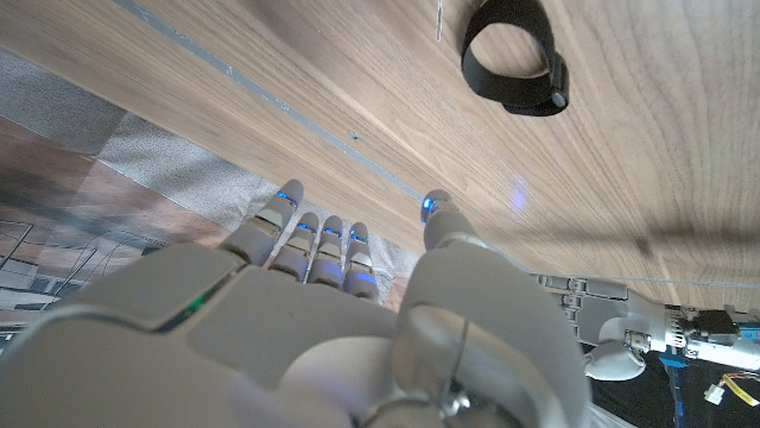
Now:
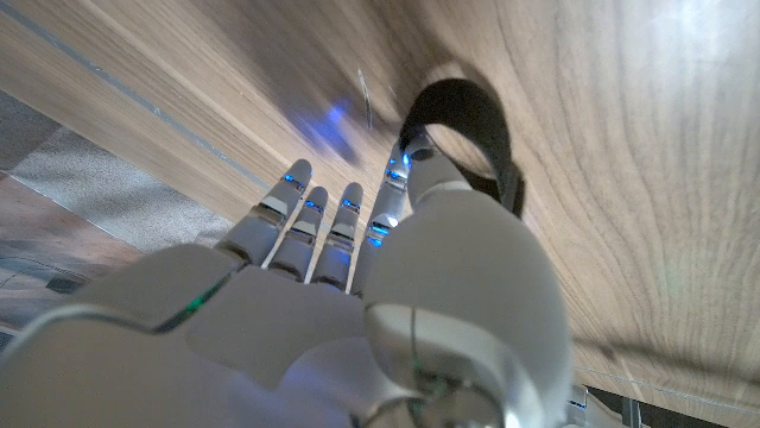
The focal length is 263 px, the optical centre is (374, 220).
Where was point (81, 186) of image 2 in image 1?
[151, 164]
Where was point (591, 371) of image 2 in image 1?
[627, 278]
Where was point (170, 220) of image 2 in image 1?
[226, 189]
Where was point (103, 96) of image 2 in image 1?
[178, 67]
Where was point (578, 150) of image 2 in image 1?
[634, 16]
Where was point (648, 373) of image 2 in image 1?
[685, 265]
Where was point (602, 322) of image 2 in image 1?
[642, 212]
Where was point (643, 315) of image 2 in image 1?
[683, 192]
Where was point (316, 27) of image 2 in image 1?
out of view
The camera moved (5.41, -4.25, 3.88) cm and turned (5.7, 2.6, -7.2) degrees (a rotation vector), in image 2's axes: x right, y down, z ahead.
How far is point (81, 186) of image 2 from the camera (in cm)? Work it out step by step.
Same point in image 1: (151, 164)
Lens distortion: small
Corrected for the turn = (151, 164) rotated by (-5.7, -2.6, 7.2) degrees = (142, 161)
Parallax in x = 142 − 81 = 61 px
Pixels from centre = 142 − 374 = -232 px
Depth = (focal length × move right − pixels from centre × move ahead) / parallax = (263 × 5.41 − (-232) × 3.88) / 61 = (1422.83 − (-900.16)) / 61 = 2322.99 / 61 = 38.1 cm
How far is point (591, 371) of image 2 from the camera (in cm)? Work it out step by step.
Same point in image 1: (627, 278)
Lens distortion: small, but non-square pixels can throw off triangulation
Estimated depth ≈ 50.8 cm
